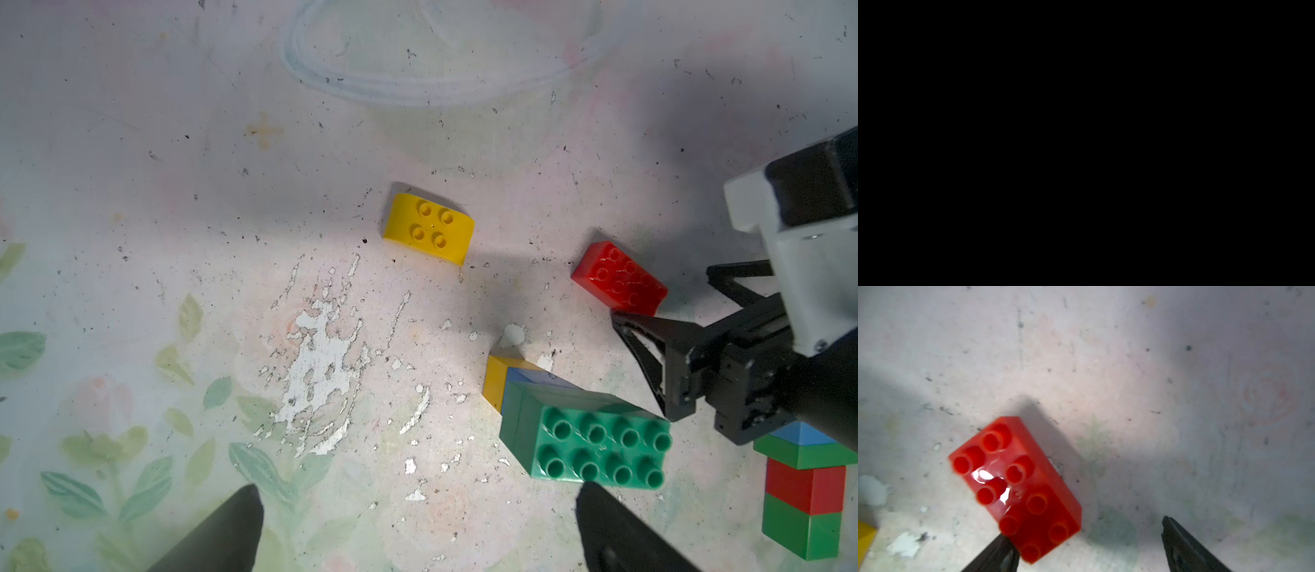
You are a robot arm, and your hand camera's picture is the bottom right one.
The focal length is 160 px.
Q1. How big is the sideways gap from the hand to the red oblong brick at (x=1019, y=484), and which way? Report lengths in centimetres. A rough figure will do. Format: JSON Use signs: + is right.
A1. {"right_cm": -3}

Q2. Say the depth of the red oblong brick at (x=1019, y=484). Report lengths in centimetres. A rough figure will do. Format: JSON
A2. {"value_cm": 7}

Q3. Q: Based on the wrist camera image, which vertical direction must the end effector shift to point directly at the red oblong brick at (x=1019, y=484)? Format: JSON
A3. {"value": "up"}

